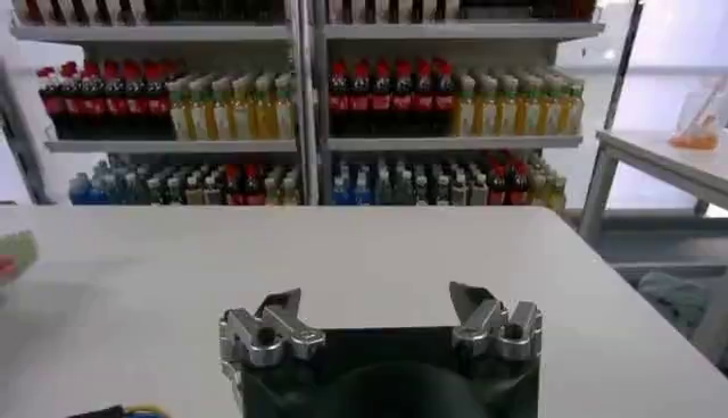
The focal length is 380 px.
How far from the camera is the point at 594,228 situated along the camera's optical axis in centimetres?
123.9

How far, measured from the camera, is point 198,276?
461 mm

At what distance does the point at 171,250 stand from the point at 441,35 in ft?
3.446

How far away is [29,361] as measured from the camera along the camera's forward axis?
340mm

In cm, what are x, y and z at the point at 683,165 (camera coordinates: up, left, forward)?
(12.0, -73.7, 87.4)

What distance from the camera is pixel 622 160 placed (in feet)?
3.551

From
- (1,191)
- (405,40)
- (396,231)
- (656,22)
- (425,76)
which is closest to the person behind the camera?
(396,231)

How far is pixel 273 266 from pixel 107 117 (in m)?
1.193

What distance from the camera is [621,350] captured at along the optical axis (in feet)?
1.151

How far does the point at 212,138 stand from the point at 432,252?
1.073m

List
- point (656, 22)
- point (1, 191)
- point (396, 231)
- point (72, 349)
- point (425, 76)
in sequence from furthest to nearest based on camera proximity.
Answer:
1. point (1, 191)
2. point (656, 22)
3. point (425, 76)
4. point (396, 231)
5. point (72, 349)

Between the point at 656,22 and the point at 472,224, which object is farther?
the point at 656,22

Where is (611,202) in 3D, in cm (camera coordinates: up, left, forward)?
(7.8, -138.9, 213.8)

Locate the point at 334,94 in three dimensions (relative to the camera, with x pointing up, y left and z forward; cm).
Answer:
(40.6, 11.2, 125.6)

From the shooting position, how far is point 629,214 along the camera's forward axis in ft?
7.123

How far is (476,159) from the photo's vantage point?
1.522m

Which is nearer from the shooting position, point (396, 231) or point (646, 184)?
point (396, 231)

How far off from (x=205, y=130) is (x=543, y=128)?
1171mm

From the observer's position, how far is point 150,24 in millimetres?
1199

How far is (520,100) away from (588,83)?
0.563 metres

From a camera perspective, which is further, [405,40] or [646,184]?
[646,184]

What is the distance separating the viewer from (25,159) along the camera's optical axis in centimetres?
193.8

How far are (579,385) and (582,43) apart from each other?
1.593m
